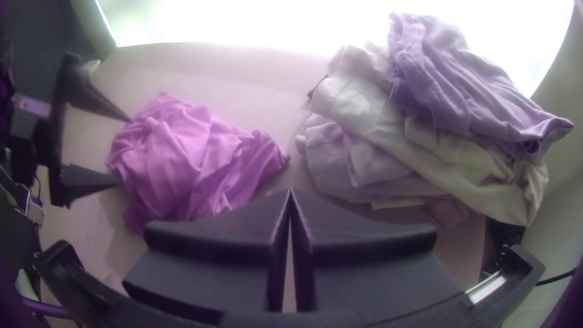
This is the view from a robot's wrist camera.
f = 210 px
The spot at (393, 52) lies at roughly 18.5 centimeters from the camera.
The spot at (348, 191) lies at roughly 21.1 centimeters from the camera.
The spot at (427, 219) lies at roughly 21.4 centimeters from the camera.
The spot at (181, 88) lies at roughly 37.6 centimeters from the camera.
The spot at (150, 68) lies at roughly 44.1 centimeters from the camera.
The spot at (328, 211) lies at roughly 6.7 centimeters from the camera.
